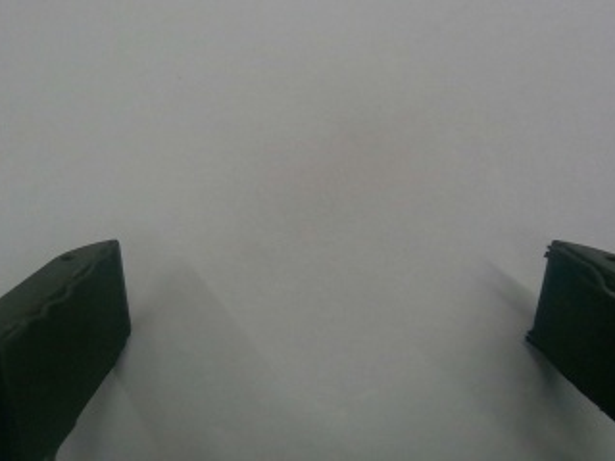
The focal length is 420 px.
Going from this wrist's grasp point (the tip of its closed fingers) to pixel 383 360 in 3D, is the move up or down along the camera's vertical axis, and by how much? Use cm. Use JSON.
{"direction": "down", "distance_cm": 2.2}

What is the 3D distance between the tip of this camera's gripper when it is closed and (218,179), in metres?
0.036

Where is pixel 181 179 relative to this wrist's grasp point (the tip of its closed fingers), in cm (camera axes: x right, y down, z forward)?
(-3.9, -2.0, 0.0)

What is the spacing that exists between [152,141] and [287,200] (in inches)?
1.71

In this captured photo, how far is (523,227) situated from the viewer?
109mm

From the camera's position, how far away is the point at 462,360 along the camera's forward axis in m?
0.094

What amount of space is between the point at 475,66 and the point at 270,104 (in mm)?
67

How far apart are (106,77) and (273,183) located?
6.6cm

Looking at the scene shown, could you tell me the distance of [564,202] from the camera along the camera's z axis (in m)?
0.113

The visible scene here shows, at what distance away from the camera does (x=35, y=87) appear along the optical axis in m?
0.126

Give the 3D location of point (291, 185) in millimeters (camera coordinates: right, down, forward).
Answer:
(-4, -12, 113)

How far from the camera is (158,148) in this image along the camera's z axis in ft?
0.384

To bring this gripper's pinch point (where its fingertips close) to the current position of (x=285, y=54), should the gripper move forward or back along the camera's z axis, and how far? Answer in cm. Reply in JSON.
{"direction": "forward", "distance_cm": 2.2}

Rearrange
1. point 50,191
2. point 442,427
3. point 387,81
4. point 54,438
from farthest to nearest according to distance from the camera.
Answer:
point 387,81, point 50,191, point 442,427, point 54,438

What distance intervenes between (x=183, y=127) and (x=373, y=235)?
0.207 feet

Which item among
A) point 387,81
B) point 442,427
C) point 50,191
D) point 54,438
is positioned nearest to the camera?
point 54,438

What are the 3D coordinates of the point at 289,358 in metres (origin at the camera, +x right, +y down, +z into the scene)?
(-0.004, 0.029, 0.093)

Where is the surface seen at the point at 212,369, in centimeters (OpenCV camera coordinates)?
(-2.1, 3.1, 9.2)

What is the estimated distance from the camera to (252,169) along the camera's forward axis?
0.115m

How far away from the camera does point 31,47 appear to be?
0.133 metres

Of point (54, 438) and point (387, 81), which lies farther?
point (387, 81)

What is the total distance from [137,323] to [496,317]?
8.4cm

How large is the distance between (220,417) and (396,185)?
0.072 m

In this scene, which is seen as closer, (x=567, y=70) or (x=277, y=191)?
(x=277, y=191)

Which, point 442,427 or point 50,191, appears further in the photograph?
point 50,191

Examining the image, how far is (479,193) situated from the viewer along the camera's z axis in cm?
11.3

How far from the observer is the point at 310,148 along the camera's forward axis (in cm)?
11.8
